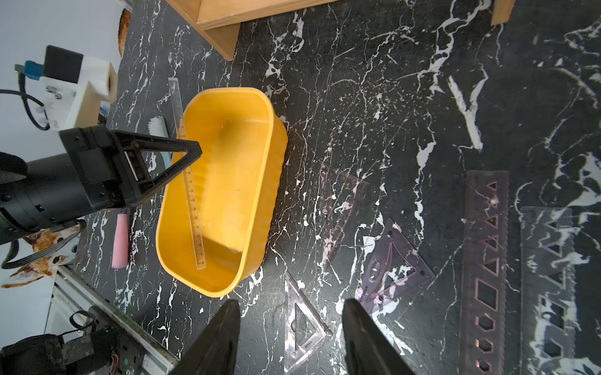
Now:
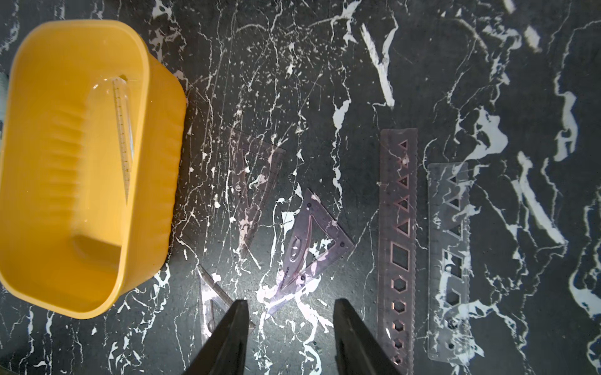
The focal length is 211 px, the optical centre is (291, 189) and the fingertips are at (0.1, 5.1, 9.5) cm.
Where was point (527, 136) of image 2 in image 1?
out of view
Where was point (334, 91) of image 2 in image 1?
[419, 134]
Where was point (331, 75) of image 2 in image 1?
[416, 120]
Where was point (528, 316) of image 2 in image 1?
out of view
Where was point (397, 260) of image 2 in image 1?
[483, 298]
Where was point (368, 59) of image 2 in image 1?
[455, 107]
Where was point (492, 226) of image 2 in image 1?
out of view
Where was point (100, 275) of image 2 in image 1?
[214, 267]
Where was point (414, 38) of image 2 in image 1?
[506, 87]
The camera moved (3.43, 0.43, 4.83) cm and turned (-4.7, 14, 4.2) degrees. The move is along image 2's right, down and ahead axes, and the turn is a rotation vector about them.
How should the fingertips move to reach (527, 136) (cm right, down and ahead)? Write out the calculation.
Same point in image 1: out of view, so can't triangulate
Depth ≈ 17.3 cm
Right of the camera ≈ 19.4 cm
Down from the camera ≈ -4.2 cm
Offset = (right, down, depth) − fingertips = (19.4, -4.2, 17.3) − (0.1, 5.1, 9.5) = (19.3, -9.3, 7.8) cm
Between the fingers? no
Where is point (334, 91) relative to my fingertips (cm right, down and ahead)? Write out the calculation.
Same point in image 1: (419, 134)
Lens distortion: small, but non-square pixels can throw off triangulation
Depth ≈ 20.7 cm
Right of the camera ≈ 4.2 cm
Down from the camera ≈ -9.1 cm
Offset = (right, down, depth) − fingertips = (4.2, -9.1, 20.7) − (0.1, 5.1, 9.5) = (4.1, -14.2, 11.2) cm
Between the fingers? no
